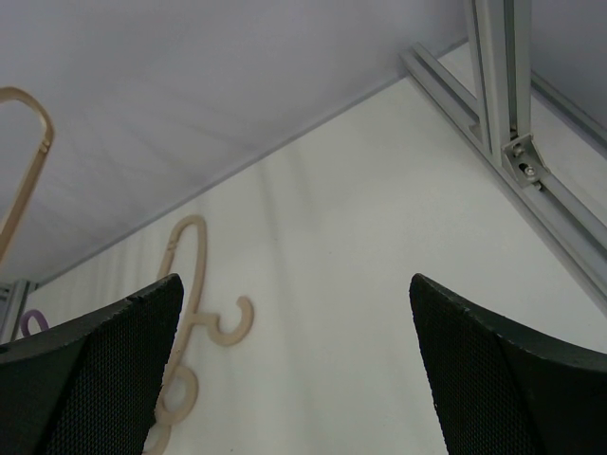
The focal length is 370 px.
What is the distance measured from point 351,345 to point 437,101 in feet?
1.280

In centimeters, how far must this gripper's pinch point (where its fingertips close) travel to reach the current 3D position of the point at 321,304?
37.7

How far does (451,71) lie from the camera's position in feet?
2.040

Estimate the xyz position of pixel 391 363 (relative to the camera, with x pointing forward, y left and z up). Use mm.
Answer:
(435, -103, -156)

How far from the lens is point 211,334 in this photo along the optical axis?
574mm

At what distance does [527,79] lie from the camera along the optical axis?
0.361 m

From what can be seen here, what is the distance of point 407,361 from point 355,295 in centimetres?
10.9

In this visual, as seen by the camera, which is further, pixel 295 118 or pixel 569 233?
pixel 295 118

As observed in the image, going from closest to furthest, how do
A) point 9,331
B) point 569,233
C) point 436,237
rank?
point 569,233, point 436,237, point 9,331

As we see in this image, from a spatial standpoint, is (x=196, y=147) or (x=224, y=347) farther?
(x=196, y=147)

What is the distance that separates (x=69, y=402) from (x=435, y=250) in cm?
45.9

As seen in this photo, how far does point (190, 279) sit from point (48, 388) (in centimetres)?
61.3

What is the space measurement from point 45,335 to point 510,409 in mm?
106

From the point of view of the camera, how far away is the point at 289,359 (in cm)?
49.6

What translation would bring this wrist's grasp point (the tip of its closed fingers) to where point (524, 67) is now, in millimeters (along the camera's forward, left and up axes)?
(202, -215, 176)

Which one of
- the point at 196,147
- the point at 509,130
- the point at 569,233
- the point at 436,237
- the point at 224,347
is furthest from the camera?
the point at 196,147

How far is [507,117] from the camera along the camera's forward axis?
0.395m

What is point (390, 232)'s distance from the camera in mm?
524

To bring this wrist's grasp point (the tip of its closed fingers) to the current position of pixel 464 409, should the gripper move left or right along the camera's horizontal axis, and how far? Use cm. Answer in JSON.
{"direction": "right", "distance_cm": 4.8}

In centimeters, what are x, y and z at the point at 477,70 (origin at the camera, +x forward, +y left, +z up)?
(37.5, -17.7, 16.3)

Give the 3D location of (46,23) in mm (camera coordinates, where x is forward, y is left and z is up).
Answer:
(514, 359, 290)

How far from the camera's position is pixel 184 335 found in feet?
1.964

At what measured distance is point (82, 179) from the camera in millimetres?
720

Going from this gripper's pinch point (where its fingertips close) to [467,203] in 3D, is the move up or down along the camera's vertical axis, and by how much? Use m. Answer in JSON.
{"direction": "up", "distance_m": 0.056}

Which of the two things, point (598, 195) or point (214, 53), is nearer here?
point (598, 195)

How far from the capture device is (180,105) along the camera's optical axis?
2.125 feet

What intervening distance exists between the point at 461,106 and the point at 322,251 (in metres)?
0.293
